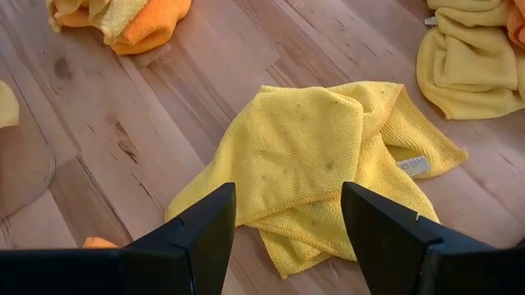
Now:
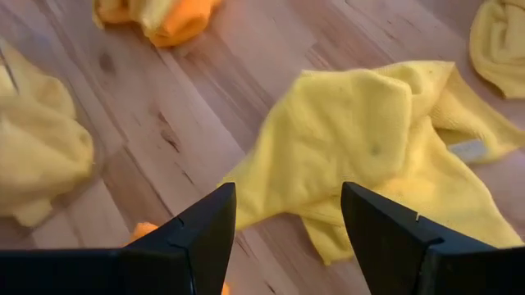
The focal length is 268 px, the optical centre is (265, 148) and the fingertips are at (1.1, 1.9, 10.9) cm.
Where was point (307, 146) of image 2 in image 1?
[265, 159]
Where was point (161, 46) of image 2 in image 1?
[122, 54]
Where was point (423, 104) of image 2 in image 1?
[375, 122]
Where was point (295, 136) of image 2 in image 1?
[254, 149]
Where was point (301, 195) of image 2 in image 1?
[259, 208]
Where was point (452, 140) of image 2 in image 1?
[400, 157]
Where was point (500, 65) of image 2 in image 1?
[442, 89]
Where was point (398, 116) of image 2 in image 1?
[351, 133]
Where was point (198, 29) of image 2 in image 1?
[163, 39]
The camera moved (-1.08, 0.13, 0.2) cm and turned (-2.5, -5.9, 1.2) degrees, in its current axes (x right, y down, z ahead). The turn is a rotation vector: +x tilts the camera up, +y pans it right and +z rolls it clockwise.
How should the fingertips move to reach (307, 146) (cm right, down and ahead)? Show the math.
Same point in image 1: (265, 159)
Lens distortion: small
Corrected for the turn = (265, 159) rotated by (2.5, 5.9, -1.2) degrees = (293, 147)
Disparity in x = 293 − 307 = -14 px
Pixels from centre = 293 − 265 = 28 px
Depth = (focal length × move right − pixels from centre × move ahead) / disparity = (268 × (-1.08) − 28 × 0.2) / (-14) = (-289.44 − 5.6) / (-14) = -295.04 / (-14) = 21.1 cm
Right of the camera = (x − centre x) × depth / focal length = (307 − 265) × 21.1 / 268 = 3.3 cm
Down from the camera = (y − centre y) × depth / focal length = (146 − 148) × 21.1 / 268 = -0.2 cm
From the fingertips = (right, down, depth) − fingertips = (3.3, -0.2, 21.1) − (1.1, 1.9, 10.9) = (2.2, -2.1, 10.2) cm
Would closing now pinch that exact spot? no
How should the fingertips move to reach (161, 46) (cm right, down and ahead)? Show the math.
Same point in image 1: (122, 54)
Lens distortion: small
Corrected for the turn = (122, 54) rotated by (2.5, 5.9, -1.2) degrees = (152, 48)
Disparity in x = 152 − 161 = -9 px, too small to triangulate
Depth ≈ 29.8 cm
Right of the camera ≈ -11.7 cm
Down from the camera ≈ -11.5 cm
From the fingertips = (right, down, depth) − fingertips = (-11.7, -11.5, 29.8) − (1.1, 1.9, 10.9) = (-12.8, -13.4, 18.9) cm
Would closing now pinch that exact spot? no
